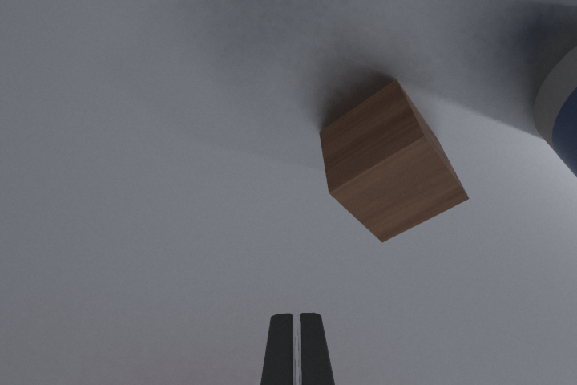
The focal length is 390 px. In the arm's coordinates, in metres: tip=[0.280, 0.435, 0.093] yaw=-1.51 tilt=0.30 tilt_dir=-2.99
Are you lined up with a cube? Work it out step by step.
Cube: pixel (389, 164)
Going straight down, the gripper lands at: (288, 170)
Gap right in the picture ≈ 0.032 m
Gap up in the picture ≈ 0.031 m
Picture right, in the arm's axes = (cos(yaw), sin(yaw)) = (cos(-1.51), sin(-1.51)) = (0.061, -0.998)
Picture up, in the arm's axes = (-sin(yaw), cos(yaw)) = (0.998, 0.061)
Move = gap right × picture right + gap up × picture up = 0.032 × (0.061, -0.998) + 0.031 × (0.998, 0.061) = (0.033, -0.030) m
New position = tip + move = (0.280, 0.435) + (0.033, -0.030) = (0.313, 0.405) m
Distance to move = √(0.033² + (-0.030)²) = 0.045 m
Lined up (within 0.02 m)? 0.045 ≥ 0.02, so no
